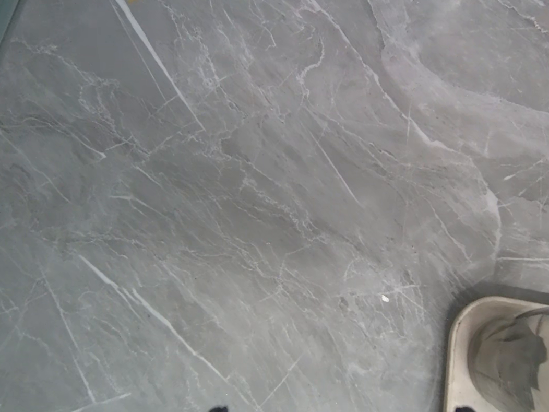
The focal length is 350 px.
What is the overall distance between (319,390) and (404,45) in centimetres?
26.4

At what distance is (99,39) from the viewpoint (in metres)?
0.30

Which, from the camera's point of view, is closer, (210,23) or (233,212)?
(233,212)

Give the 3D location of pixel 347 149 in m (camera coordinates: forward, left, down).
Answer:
(0.270, -0.058, -0.041)

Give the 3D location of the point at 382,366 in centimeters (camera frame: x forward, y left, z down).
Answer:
(22.9, -7.6, 10.5)

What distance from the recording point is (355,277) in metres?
0.25

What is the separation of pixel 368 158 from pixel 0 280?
25.6 centimetres

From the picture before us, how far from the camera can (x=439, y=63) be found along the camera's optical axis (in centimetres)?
28.5

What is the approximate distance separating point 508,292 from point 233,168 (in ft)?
0.74

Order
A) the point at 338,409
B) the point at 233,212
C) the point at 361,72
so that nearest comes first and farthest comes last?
the point at 338,409 → the point at 233,212 → the point at 361,72

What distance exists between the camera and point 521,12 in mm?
294

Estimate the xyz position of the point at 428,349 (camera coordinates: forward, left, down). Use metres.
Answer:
(0.230, -0.110, 0.096)

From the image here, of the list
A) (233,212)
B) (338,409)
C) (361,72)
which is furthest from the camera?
(361,72)

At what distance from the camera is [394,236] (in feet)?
0.82

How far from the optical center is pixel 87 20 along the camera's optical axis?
307mm

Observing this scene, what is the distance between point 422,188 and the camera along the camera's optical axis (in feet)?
0.85

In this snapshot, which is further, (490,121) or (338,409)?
(490,121)

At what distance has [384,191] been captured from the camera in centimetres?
26.0

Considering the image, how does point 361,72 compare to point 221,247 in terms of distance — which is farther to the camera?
point 361,72

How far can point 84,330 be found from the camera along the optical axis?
250 millimetres

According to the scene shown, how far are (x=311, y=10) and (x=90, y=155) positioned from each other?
20.0 centimetres

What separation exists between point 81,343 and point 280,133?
7.29 inches

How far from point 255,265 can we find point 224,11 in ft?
0.63
